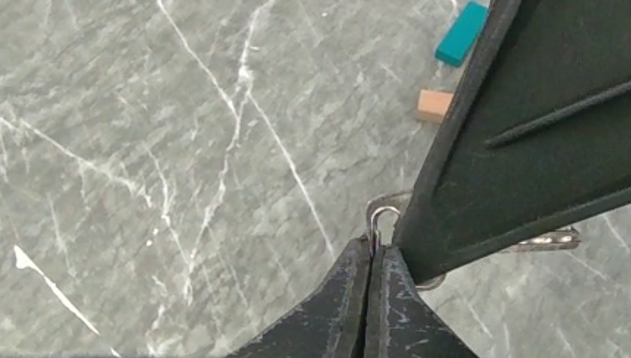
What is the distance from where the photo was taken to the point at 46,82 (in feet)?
1.935

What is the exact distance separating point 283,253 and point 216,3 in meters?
0.273

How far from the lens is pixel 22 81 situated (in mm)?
592

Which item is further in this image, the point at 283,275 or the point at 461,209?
the point at 283,275

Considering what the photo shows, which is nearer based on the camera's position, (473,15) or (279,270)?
(279,270)

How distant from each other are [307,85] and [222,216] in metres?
0.145

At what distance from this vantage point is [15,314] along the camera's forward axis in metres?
0.485

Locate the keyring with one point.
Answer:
(380, 209)

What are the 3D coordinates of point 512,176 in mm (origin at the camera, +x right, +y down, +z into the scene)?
(45, -1, 141)

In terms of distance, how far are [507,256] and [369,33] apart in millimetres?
255

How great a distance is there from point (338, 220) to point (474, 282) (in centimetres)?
11.8

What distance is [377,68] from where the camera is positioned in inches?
23.11

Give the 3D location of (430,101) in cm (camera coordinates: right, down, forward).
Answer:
(10.2, -6.8, 54.9)

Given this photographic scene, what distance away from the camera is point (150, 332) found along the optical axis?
1.553ft

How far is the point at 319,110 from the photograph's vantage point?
56.5 cm

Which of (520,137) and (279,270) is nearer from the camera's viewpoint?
(520,137)

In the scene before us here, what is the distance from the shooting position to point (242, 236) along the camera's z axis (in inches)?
19.97

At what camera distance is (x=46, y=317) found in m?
0.483
